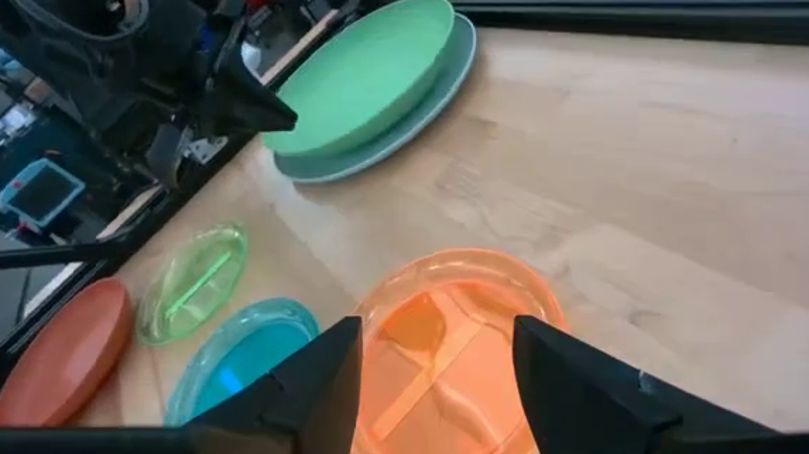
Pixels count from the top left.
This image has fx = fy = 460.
Say how far the tool tip is from the light blue plate at column 309, row 169. Round it. Spell it out.
Thirty-eight centimetres.
